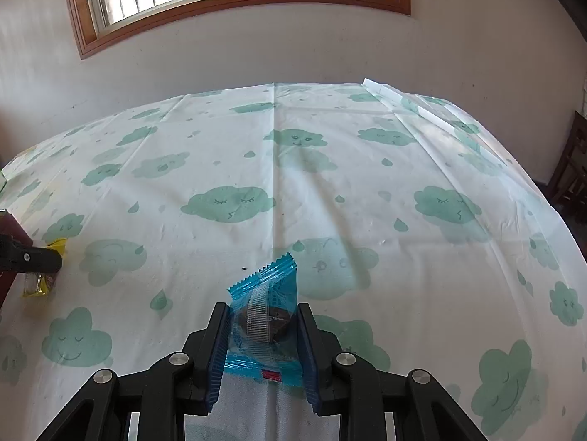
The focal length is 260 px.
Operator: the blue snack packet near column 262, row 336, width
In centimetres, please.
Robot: Approx. 2.6 centimetres
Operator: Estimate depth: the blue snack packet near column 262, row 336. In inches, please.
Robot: Approx. 3.8 inches
